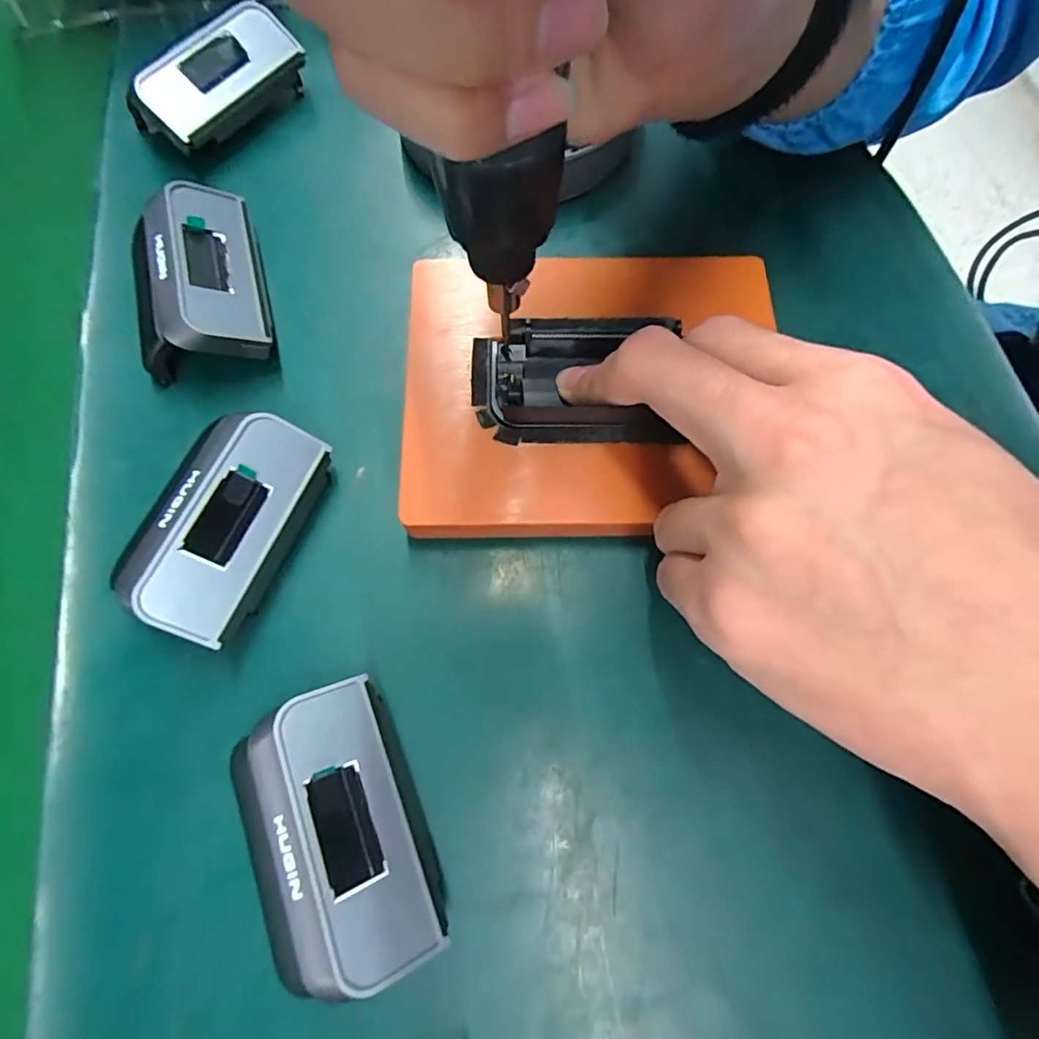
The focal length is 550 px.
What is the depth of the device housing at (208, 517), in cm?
18.3
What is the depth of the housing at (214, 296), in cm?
21.2
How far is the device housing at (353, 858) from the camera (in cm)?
15.4
